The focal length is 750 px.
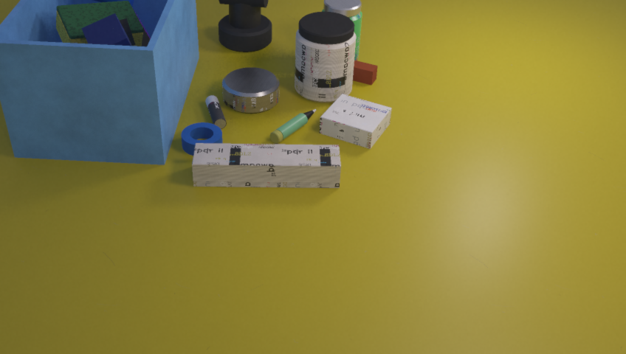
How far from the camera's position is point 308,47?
3.546ft

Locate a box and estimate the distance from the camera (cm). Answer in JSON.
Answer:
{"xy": [266, 165], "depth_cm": 94.3}

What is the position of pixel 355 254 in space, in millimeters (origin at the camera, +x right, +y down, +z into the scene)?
(49, 91, 870)

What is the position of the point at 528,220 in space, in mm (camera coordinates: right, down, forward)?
(268, 55, 931)

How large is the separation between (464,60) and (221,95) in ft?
1.377

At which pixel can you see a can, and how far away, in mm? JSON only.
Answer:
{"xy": [250, 90], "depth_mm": 1088}

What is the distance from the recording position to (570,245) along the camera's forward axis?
897 millimetres

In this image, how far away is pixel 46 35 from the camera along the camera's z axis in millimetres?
1062

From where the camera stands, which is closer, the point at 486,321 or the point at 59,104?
the point at 486,321

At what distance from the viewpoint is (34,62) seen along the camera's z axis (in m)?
0.906

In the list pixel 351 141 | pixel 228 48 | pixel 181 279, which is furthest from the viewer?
pixel 228 48

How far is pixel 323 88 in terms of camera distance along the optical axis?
3.649 ft

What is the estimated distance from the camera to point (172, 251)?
0.862 meters

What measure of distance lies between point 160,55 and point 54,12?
10.13 inches

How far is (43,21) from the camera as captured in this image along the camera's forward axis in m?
1.051

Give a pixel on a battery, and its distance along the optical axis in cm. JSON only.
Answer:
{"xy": [215, 111], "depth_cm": 107.0}

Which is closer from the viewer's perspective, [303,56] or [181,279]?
[181,279]

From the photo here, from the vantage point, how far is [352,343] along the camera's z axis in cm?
76.5

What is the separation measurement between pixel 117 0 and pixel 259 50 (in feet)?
0.846

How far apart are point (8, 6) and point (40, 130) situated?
1.662 ft
